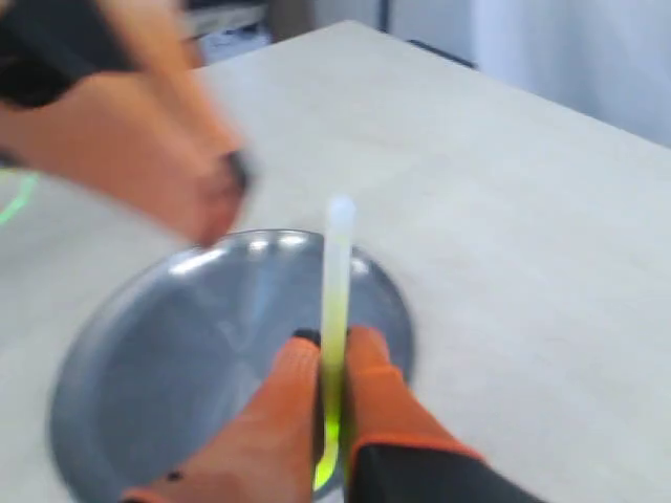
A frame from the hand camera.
How far apart are the plate at pixel <179, 347> and the point at <24, 417> in real space, point to point?
about 119 mm

Find the depth of the plate at pixel <179, 347>.
about 405 mm

Find the real distance, not the image one, between the point at <215, 86> and the point at <601, 135>.
about 551 mm

How much deeper does the point at <342, 163> sit in the image than the point at <505, 197>?
about 82 mm

Please compute the straight-line distance between the point at <342, 163> and the point at <21, 328>.
about 355 mm

Need depth of the point at <21, 328> from the camera.
about 454 mm

does the point at <601, 135> sit closer to the lens than the point at <24, 417> does
Yes or no?
no

